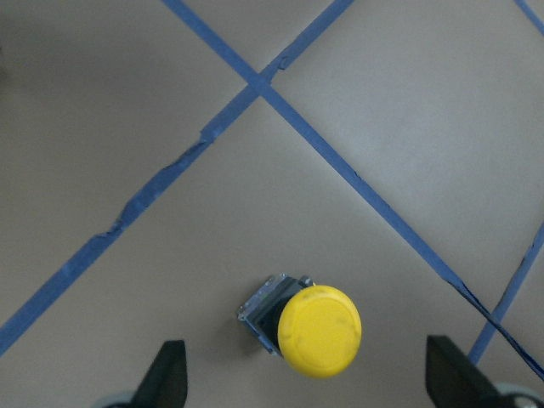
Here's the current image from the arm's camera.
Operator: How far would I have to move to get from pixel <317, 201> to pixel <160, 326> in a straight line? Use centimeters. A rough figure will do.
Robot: 14 cm.
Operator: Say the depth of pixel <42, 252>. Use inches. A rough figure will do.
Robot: 9 in.
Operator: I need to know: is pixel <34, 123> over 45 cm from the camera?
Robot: No.
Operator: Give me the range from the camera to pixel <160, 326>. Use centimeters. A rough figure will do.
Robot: 26 cm.
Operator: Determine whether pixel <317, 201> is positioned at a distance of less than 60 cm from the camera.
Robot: Yes.
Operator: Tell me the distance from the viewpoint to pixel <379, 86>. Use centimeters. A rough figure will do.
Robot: 30 cm.
